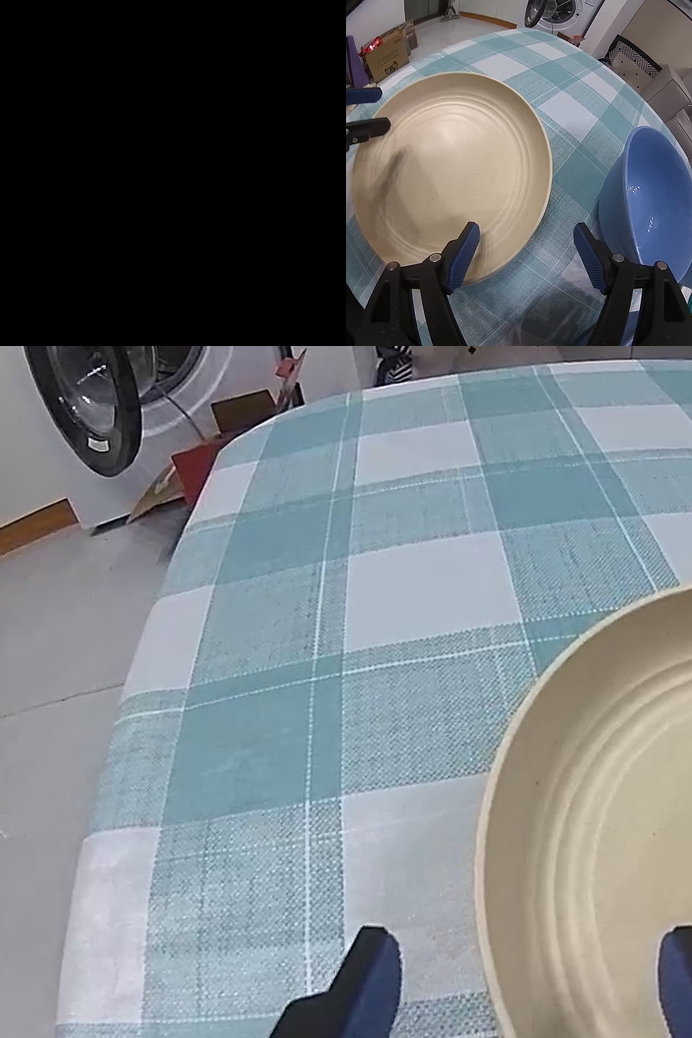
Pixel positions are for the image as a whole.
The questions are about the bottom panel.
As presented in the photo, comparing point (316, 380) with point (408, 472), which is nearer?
point (408, 472)

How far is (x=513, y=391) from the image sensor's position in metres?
0.434

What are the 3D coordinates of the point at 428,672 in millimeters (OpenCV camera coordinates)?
(32, -7, 249)

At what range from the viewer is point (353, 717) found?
0.244m

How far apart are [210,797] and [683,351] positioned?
45.55 inches

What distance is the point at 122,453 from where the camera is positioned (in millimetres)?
1098

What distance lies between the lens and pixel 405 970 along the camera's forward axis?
0.171 m

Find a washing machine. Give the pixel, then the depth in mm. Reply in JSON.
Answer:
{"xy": [151, 346], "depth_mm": 1069}

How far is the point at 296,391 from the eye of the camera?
1301mm

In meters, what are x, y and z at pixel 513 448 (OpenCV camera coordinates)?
(0.095, -0.154, 0.367)

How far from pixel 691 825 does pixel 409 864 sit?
8.8 cm

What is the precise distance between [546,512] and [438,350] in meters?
1.653

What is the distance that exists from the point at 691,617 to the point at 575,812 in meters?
0.071

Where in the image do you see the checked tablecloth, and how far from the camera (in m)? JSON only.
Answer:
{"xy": [429, 553], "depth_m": 0.305}

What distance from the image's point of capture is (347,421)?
454 mm

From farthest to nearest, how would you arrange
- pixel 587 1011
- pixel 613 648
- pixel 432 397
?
1. pixel 432 397
2. pixel 613 648
3. pixel 587 1011

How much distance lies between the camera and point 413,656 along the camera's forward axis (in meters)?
0.258

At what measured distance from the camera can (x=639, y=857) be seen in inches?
5.96

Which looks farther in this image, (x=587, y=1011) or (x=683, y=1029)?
(x=587, y=1011)
